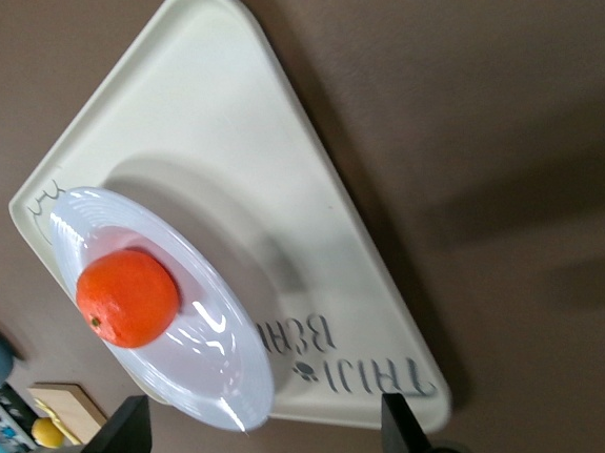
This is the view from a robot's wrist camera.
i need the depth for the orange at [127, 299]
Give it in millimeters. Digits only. 269
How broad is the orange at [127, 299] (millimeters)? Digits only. 63
